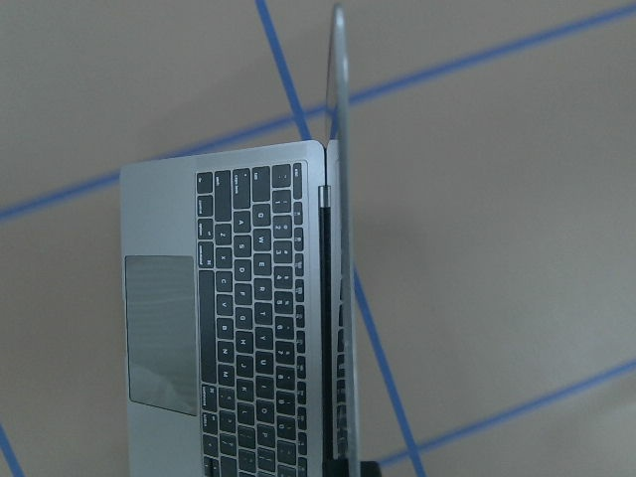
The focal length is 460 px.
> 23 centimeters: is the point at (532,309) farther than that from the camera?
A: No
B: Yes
B
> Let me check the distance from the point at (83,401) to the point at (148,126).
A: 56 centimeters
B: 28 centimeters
B
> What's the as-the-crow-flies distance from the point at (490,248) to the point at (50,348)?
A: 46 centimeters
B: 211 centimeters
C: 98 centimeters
A
